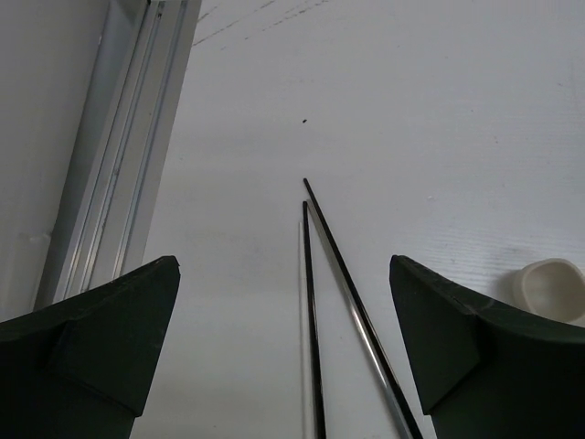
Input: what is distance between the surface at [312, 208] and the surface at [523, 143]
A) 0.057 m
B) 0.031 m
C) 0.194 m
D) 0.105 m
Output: C) 0.194 m
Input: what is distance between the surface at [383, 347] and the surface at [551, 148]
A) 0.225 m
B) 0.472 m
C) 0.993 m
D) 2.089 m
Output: A) 0.225 m
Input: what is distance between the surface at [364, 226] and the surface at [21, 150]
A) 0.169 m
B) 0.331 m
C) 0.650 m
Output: B) 0.331 m
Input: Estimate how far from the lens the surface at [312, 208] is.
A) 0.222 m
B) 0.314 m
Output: B) 0.314 m
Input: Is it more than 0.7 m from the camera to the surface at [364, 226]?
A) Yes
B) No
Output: B) No
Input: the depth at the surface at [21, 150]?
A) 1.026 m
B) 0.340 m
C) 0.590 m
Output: B) 0.340 m
